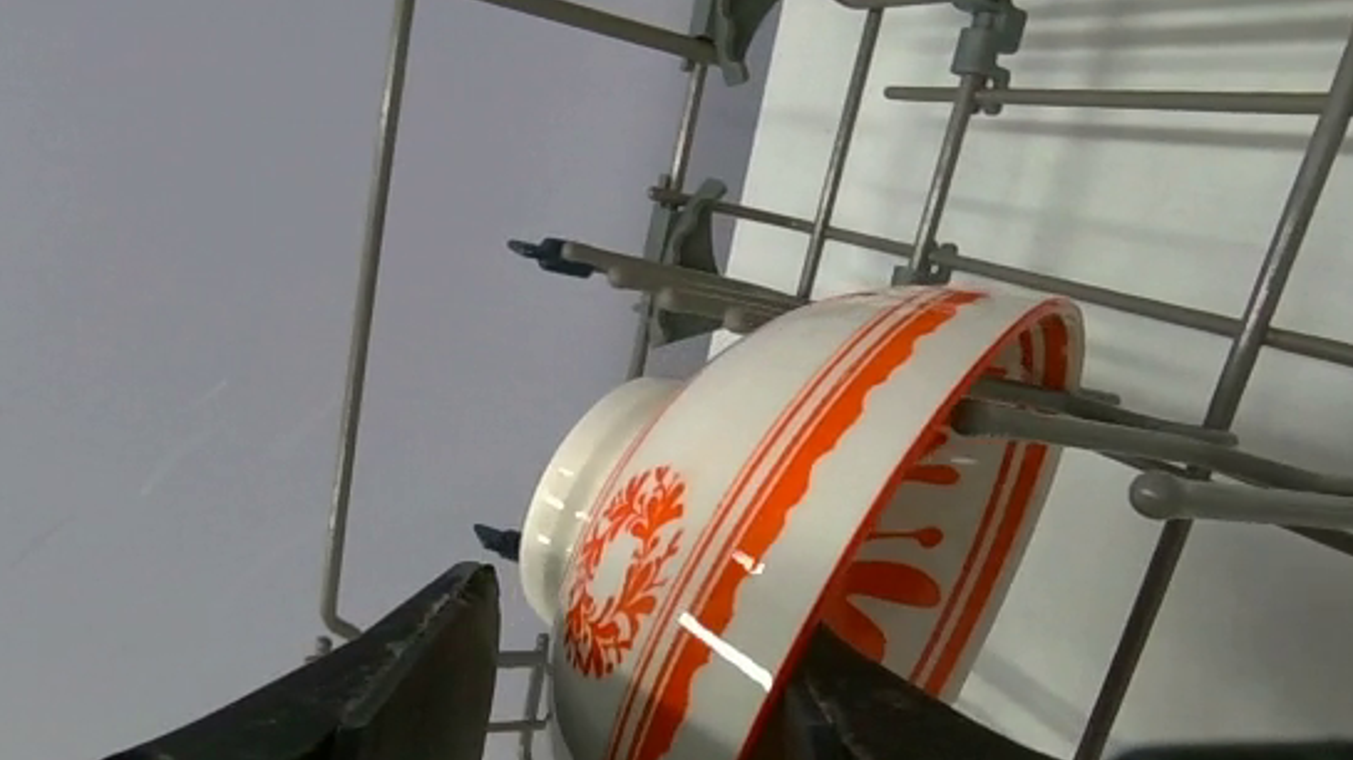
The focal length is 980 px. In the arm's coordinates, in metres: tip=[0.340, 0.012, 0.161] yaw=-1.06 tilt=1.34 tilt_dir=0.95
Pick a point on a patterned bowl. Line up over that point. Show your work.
Patterned bowl: pixel (832, 468)
Going straight down, the gripper lands at: (601, 584)
Error right in the image ≈ 0.052 m
Error up in the image ≈ 0.009 m
Image right, in the arm's axes = (cos(yaw), sin(yaw)) = (cos(-1.06), sin(-1.06)) = (0.489, -0.872)
Image up, in the arm's axes = (-sin(yaw), cos(yaw)) = (0.872, 0.489)
Move = error right · image right + error up · image up = 0.052 · (0.489, -0.872) + 0.009 · (0.872, 0.489) = (0.033, -0.041) m
New position = tip + move = (0.340, 0.012) + (0.033, -0.041) = (0.373, -0.029) m
Distance to move = √(0.033² + (-0.041)²) = 0.053 m
Lined up to begin with (within 0.02 m)? 0.053 ≥ 0.02, so no
